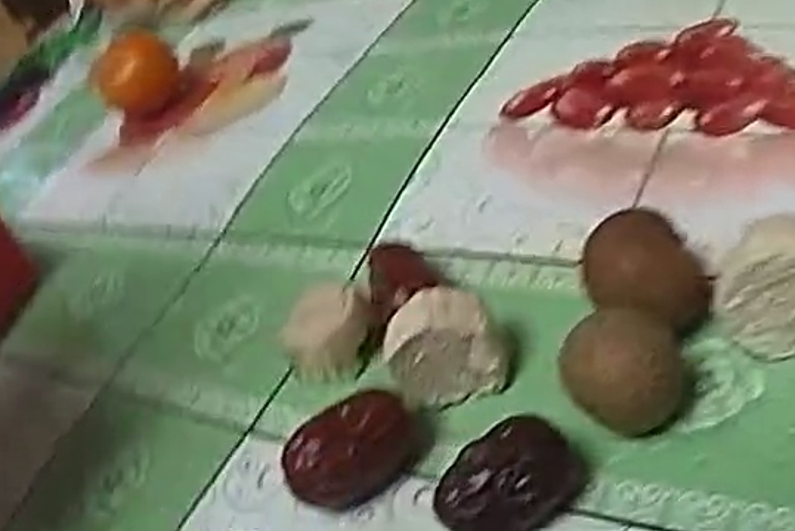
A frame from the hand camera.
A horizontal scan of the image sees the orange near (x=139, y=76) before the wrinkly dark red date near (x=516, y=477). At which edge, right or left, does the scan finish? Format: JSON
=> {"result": "right"}
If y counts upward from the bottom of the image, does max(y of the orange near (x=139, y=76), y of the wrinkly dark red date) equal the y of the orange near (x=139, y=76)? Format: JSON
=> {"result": "yes"}
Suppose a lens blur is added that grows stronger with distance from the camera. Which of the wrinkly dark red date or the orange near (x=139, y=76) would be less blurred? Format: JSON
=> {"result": "the wrinkly dark red date"}
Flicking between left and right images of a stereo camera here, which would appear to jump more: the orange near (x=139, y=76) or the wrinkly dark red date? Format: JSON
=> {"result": "the wrinkly dark red date"}
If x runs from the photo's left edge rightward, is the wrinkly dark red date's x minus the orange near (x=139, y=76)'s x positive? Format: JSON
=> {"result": "yes"}
